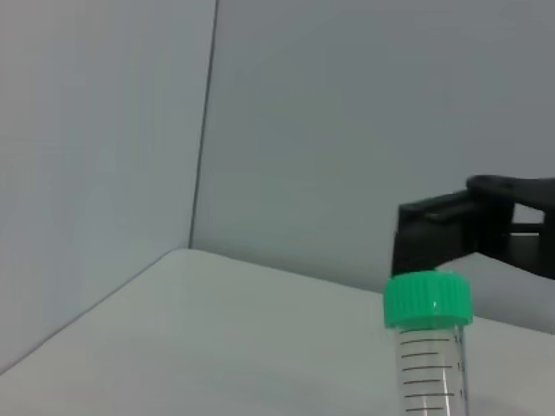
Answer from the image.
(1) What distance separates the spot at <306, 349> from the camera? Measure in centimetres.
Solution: 68.3
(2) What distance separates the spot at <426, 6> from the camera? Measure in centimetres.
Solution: 74.6
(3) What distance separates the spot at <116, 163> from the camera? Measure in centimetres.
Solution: 65.9
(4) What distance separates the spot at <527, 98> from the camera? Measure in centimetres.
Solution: 74.5
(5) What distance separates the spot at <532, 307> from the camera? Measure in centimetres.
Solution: 80.7
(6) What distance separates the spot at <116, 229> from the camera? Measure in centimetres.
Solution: 69.2
